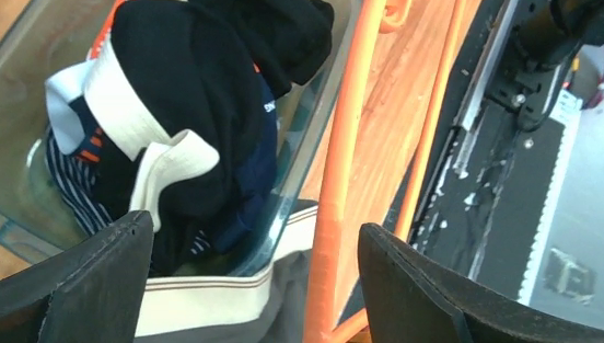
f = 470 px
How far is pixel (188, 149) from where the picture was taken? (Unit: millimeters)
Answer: approx. 329 mm
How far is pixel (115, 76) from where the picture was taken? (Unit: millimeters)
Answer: approx. 320 mm
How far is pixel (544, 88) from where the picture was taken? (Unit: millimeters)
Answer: approx. 578 mm
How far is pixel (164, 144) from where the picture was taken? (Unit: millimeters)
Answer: approx. 330 mm
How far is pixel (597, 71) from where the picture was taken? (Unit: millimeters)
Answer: approx. 623 mm
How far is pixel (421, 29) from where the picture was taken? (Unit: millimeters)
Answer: approx. 565 mm
